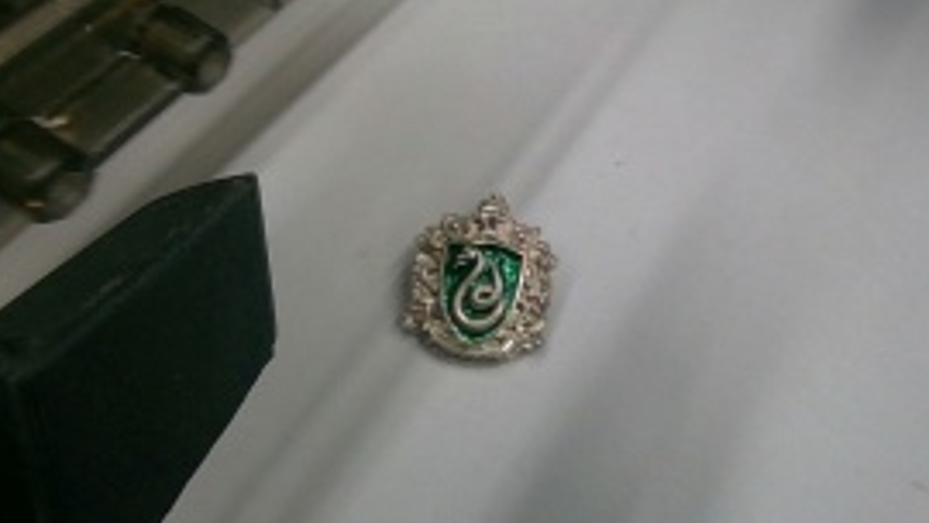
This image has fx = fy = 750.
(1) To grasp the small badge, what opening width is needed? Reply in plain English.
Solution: To grasp the small badge, the gripper must open about 0.033 m.
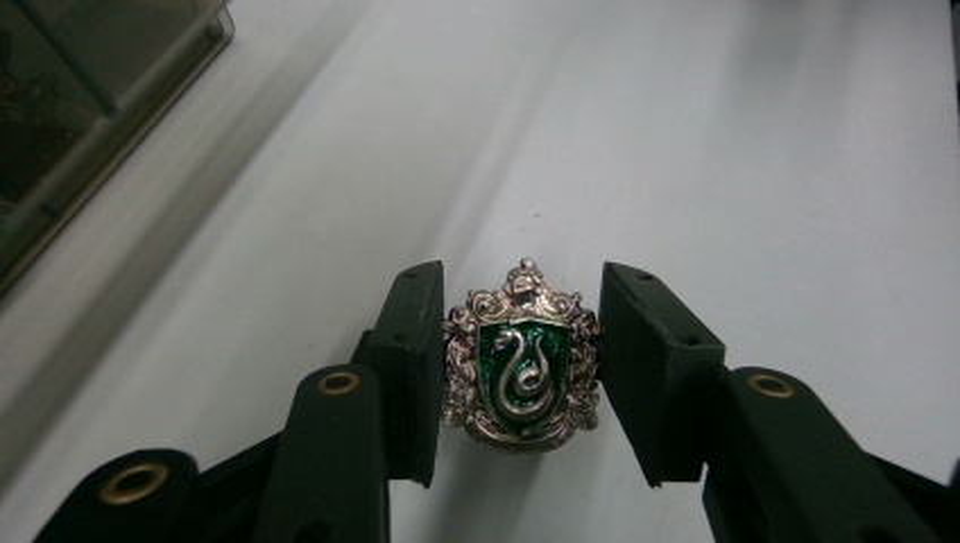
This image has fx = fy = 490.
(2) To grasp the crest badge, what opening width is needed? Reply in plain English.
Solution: To grasp the crest badge, the gripper must open about 0.027 m.
